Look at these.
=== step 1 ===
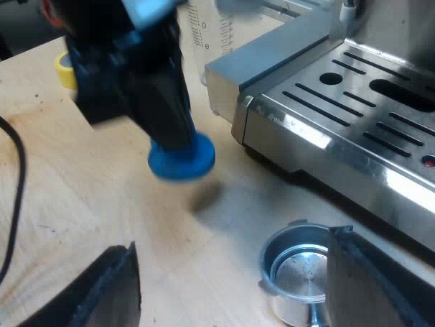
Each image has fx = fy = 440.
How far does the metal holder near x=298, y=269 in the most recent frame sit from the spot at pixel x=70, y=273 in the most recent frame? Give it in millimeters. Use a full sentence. The spot at pixel x=70, y=273 in the most recent frame and the metal holder near x=298, y=269 in the most recent frame are 166 millimetres apart.
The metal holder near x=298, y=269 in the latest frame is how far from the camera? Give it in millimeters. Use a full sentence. In camera coordinates, the metal holder near x=298, y=269 in the latest frame has a depth of 287 millimetres.
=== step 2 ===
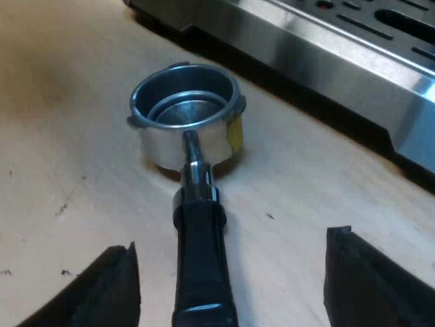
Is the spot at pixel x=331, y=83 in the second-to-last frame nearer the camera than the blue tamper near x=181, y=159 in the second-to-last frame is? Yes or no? no
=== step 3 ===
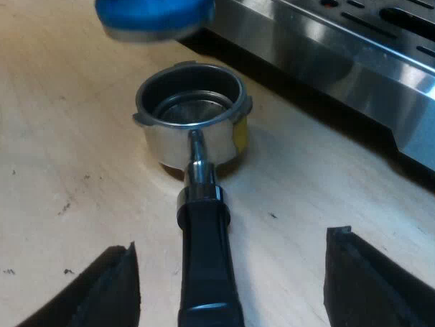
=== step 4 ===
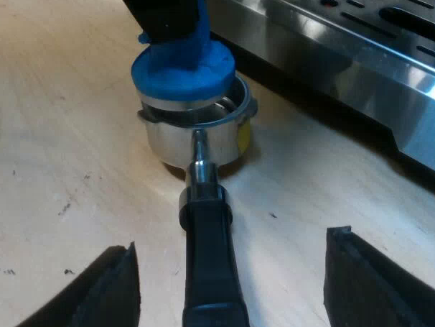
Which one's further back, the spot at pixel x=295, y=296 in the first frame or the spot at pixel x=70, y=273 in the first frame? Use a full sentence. Between the spot at pixel x=70, y=273 in the first frame and the spot at pixel x=295, y=296 in the first frame, the one that lies farther from the camera is the spot at pixel x=70, y=273 in the first frame.
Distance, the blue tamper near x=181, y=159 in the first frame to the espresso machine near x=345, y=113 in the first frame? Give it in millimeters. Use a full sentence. Taking depth into account, the blue tamper near x=181, y=159 in the first frame and the espresso machine near x=345, y=113 in the first frame are 130 millimetres apart.
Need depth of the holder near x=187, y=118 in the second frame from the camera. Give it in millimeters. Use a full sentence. Along the camera's viewing axis, the holder near x=187, y=118 in the second frame is 258 millimetres out.
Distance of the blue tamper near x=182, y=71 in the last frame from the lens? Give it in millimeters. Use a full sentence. The range from the camera to the blue tamper near x=182, y=71 in the last frame is 204 millimetres.
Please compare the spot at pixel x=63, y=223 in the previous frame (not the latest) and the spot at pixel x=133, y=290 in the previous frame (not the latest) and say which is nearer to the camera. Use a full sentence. Comparing the spot at pixel x=63, y=223 in the previous frame (not the latest) with the spot at pixel x=133, y=290 in the previous frame (not the latest), the nearer to the camera is the spot at pixel x=133, y=290 in the previous frame (not the latest).
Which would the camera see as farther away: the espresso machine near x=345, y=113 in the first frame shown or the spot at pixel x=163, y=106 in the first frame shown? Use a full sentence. Depth comparison of the espresso machine near x=345, y=113 in the first frame shown and the spot at pixel x=163, y=106 in the first frame shown: the farther is the espresso machine near x=345, y=113 in the first frame shown.
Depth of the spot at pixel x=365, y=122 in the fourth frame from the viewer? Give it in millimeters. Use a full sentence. The depth at the spot at pixel x=365, y=122 in the fourth frame is 260 millimetres.
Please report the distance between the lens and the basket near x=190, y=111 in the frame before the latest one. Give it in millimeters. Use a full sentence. From the lens, the basket near x=190, y=111 in the frame before the latest one is about 260 millimetres away.
